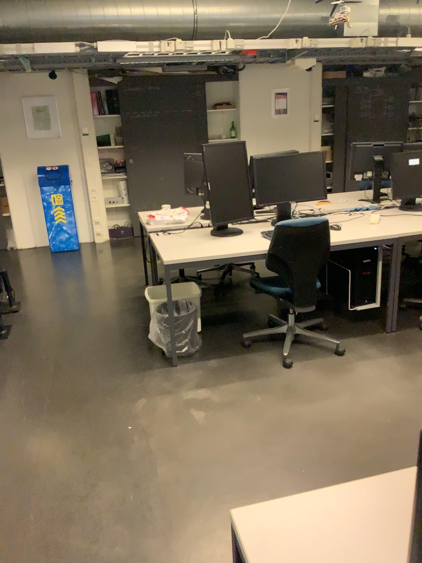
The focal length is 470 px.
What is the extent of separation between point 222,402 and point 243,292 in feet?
5.73

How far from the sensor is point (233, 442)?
7.57 feet

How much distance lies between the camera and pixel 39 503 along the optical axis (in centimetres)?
200

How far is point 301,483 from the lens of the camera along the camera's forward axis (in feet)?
6.57

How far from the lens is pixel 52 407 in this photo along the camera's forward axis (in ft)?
8.79

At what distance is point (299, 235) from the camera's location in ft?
9.36

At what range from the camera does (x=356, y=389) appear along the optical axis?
2.70 meters

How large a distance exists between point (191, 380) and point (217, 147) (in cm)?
159

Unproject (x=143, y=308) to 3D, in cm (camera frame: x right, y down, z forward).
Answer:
(-59, 28, 409)

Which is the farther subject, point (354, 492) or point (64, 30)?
point (64, 30)

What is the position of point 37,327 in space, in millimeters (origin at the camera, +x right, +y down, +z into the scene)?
(-1390, 421, 3773)

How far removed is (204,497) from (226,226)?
2.01m

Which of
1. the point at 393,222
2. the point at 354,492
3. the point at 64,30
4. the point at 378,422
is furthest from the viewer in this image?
the point at 64,30

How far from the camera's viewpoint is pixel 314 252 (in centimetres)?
292

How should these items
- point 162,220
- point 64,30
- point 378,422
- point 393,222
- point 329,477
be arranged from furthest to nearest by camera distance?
point 64,30
point 162,220
point 393,222
point 378,422
point 329,477

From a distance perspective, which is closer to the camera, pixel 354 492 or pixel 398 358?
pixel 354 492

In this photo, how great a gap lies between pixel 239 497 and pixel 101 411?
1.00 metres

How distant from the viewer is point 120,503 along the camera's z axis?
6.45ft

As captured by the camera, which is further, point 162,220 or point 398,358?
point 162,220

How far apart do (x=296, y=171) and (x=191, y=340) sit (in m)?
1.49

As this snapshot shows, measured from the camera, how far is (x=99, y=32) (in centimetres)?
442

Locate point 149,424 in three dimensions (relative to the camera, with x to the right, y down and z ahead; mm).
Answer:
(-321, 789, 2482)

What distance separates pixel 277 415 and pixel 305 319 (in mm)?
1281
